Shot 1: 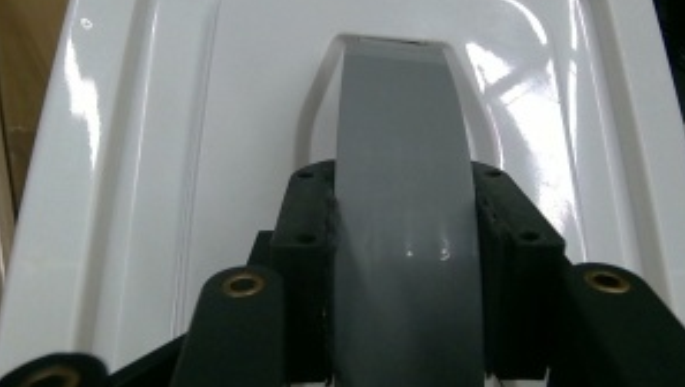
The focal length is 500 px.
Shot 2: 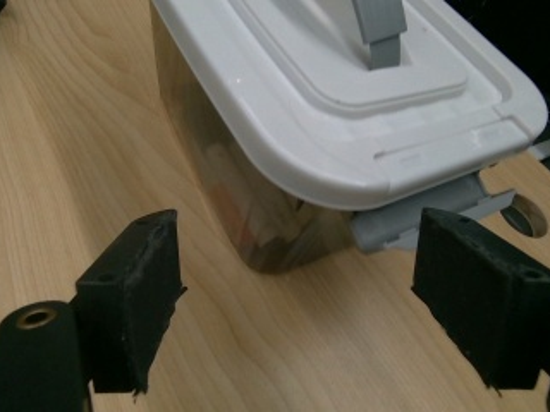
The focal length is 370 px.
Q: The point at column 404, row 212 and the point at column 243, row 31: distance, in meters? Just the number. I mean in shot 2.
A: 0.108
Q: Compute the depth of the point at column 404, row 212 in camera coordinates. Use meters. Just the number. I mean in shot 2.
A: 0.164
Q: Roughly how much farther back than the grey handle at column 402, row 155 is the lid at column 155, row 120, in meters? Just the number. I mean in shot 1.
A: 0.059
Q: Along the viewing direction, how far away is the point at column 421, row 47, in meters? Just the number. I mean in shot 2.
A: 0.187
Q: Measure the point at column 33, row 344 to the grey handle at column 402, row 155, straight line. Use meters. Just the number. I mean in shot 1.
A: 0.079
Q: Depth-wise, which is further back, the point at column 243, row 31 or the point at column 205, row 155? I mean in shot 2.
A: point at column 205, row 155
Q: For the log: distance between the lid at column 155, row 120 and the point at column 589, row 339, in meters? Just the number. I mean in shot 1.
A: 0.130
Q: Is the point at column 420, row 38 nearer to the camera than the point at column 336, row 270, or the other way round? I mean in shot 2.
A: point at column 420, row 38
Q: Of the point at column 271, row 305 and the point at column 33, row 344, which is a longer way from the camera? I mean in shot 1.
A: point at column 33, row 344
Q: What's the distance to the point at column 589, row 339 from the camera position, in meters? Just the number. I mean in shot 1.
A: 0.062
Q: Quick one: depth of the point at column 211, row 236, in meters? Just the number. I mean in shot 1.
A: 0.137
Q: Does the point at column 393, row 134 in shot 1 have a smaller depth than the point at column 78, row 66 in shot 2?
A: Yes.
